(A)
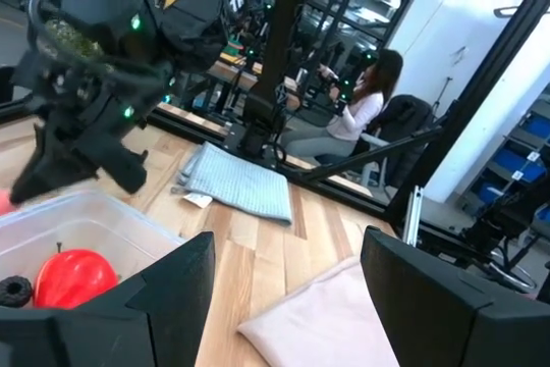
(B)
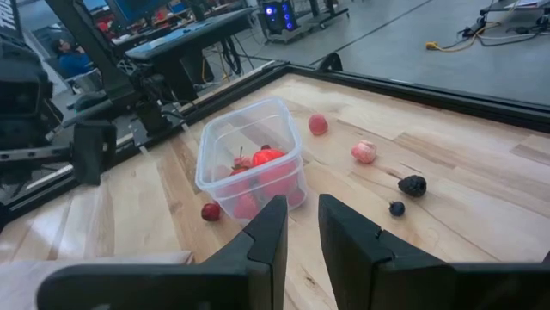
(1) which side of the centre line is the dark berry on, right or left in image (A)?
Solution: Left.
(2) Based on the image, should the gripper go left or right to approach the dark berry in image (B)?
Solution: Right.
